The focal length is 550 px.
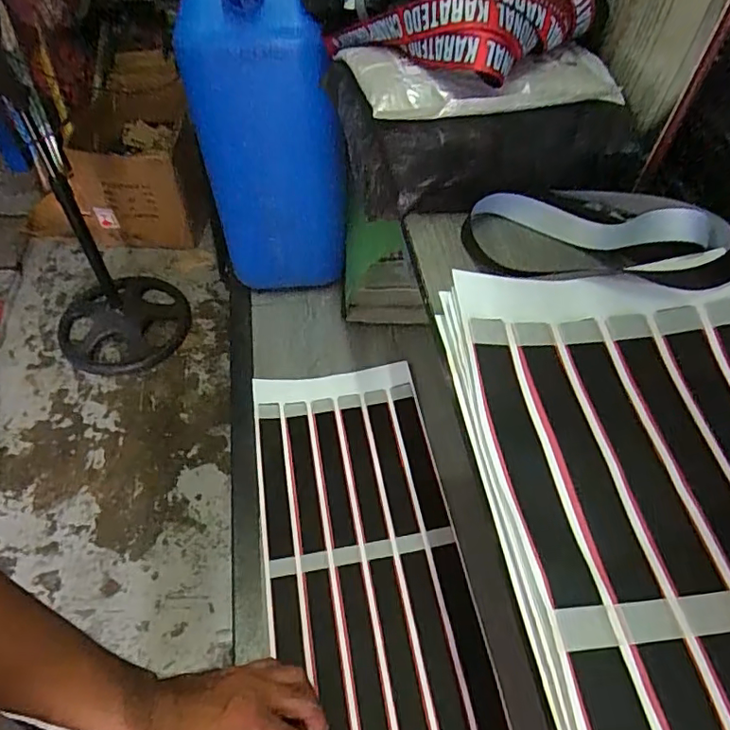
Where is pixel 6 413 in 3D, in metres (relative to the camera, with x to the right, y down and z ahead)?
(-1.064, 0.144, 1.622)

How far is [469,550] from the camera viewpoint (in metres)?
0.586

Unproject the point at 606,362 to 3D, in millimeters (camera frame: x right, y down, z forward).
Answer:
(171, -2, 387)

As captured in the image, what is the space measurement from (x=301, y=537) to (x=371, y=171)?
38.8cm

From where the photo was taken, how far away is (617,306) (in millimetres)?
386

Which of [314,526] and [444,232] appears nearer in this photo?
[444,232]

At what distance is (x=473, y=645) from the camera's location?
545mm

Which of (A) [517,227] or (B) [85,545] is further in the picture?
(B) [85,545]

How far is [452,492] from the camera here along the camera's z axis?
628mm

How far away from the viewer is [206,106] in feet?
2.279

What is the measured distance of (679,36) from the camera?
425 mm

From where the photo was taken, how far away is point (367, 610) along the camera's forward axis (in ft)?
1.869

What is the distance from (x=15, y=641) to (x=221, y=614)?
39.97 inches

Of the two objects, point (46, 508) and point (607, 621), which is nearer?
point (607, 621)

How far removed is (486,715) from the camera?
50.6 centimetres

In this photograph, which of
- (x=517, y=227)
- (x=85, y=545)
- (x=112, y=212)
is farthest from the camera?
(x=112, y=212)

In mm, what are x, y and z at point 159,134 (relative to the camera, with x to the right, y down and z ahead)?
(-821, -919, 2183)

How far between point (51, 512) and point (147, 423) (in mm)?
336

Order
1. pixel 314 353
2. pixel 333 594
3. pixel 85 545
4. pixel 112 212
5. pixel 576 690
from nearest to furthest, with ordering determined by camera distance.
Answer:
pixel 576 690 → pixel 333 594 → pixel 314 353 → pixel 85 545 → pixel 112 212

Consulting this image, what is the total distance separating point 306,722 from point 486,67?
538mm

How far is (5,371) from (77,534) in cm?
63.9

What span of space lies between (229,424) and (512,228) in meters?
1.274

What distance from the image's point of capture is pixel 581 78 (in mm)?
436
